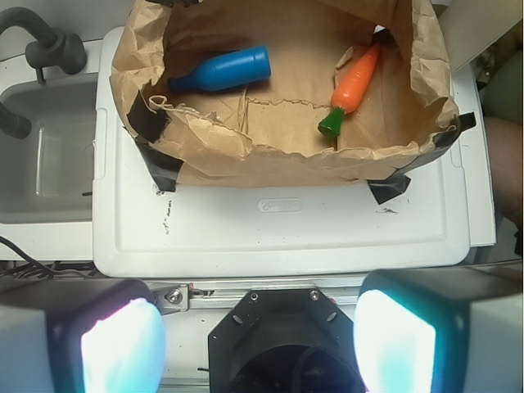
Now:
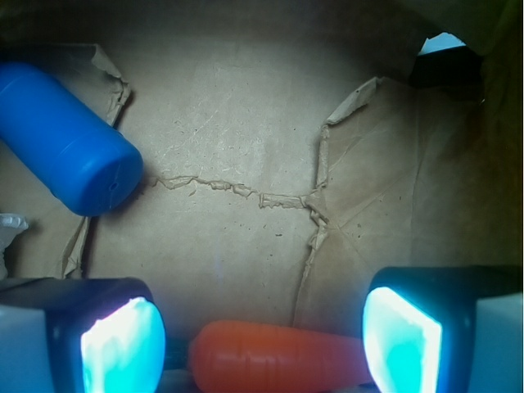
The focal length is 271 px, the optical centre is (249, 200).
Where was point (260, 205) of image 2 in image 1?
[313, 108]
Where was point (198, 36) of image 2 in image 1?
[277, 41]
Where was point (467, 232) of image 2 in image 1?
[405, 103]
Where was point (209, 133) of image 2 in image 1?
[287, 81]
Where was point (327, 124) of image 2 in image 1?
[336, 68]
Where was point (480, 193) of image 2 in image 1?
[407, 85]
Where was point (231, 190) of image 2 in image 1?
[300, 103]
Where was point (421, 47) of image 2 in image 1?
[374, 30]
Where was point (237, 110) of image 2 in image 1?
[297, 70]
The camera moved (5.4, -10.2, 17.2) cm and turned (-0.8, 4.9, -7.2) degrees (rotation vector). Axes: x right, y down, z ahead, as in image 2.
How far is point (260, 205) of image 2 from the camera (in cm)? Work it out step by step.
In image 1: (313, 108)
Lens distortion: small
Without the rotation = (313, 108) rotated by (0.8, -4.9, 7.2) degrees = (300, 113)
Parallax in y = 113 - 205 = -92 px
Pixels from centre = 113 - 200 = -87 px
Depth = (focal length × move down - pixels from centre × move ahead) / parallax = (271 × (-10.2) - (-87) × 17.2) / (-92) = (-2764.2 - (-1496.4)) / (-92) = -1267.8 / (-92) = 13.8 cm
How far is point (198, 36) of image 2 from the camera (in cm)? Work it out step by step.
In image 1: (277, 41)
Lens distortion: too large to triangulate
Depth ≈ 12.8 cm
